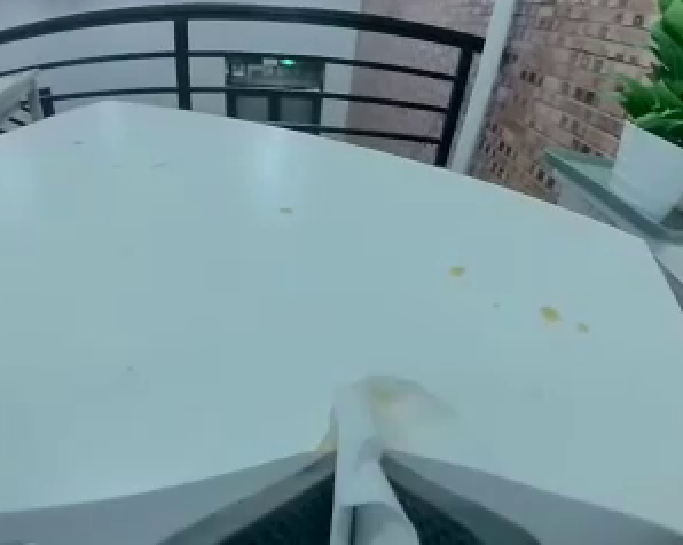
Prompt: which one is more distant point (90, 19) or point (603, 122)
Response: Point (90, 19).

Prompt: Given point (152, 65) and point (363, 49), return the one farther from the camera.
Response: Point (363, 49).

Prompt: What's the camera depth reading for point (214, 456)? A rough figure will do.
Response: Approx. 0.10 m.

Prompt: Looking at this photo, is point (429, 360) or point (642, 53) farther from where the picture was taken?
Response: Point (642, 53).

Prompt: If you measured straight from point (363, 49) to point (214, 456) with a ruler, what would you get? A rough figure will do.
Response: Approx. 5.72 m.

Prompt: Based on this photo, what's the distance between point (642, 53) and point (152, 65)? A rough figure will do.
Response: Approx. 5.28 m.

Prompt: In the actual world, point (90, 19) is how far from point (603, 122)? A rough figure will do.
Response: Approx. 2.13 m.

